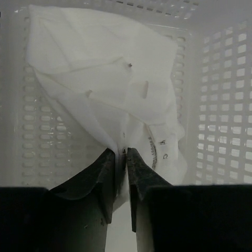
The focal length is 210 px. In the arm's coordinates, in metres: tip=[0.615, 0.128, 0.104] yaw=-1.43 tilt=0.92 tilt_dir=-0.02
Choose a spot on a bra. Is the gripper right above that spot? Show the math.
Bra: pixel (101, 68)
Spot straight below the gripper: (121, 151)
Offset right in the image ≈ -0.011 m
Offset up in the image ≈ 0.069 m
Image right, in the arm's axes = (cos(yaw), sin(yaw)) = (cos(-1.43), sin(-1.43)) = (0.140, -0.990)
Image up, in the arm's axes = (-sin(yaw), cos(yaw)) = (0.990, 0.140)
Move = offset right * image right + offset up * image up = -0.011 * (0.140, -0.990) + 0.069 * (0.990, 0.140) = (0.067, 0.021) m
Target = tip + move = (0.615, 0.128) + (0.067, 0.021) = (0.682, 0.149) m
Distance to move = sqrt(0.067^2 + 0.021^2) = 0.070 m
Lined up (within 0.02 m)? 0.070 >= 0.02, so no
